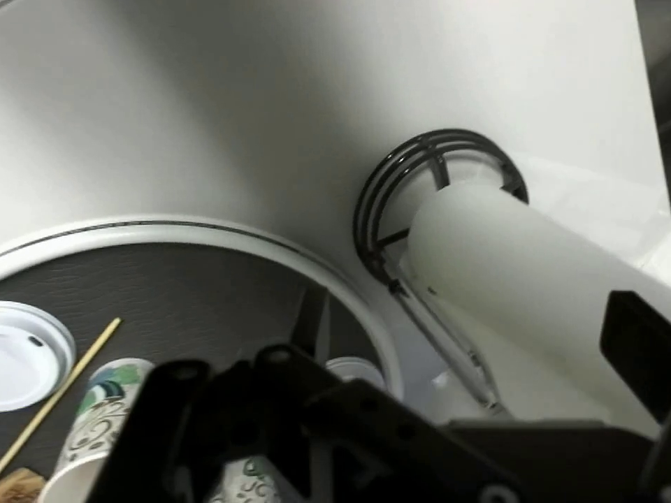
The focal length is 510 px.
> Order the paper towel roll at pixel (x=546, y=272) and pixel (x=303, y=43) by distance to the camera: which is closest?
paper towel roll at pixel (x=546, y=272)
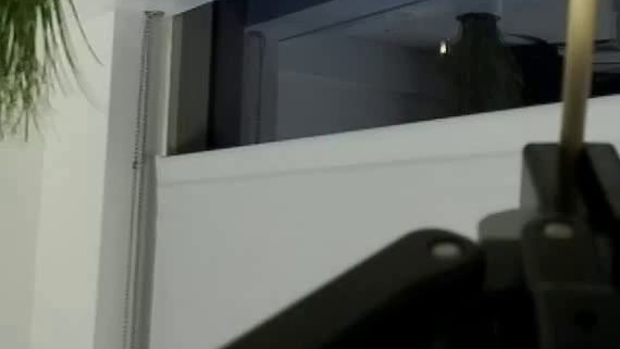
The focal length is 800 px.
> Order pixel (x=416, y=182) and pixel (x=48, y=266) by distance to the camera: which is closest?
pixel (x=416, y=182)
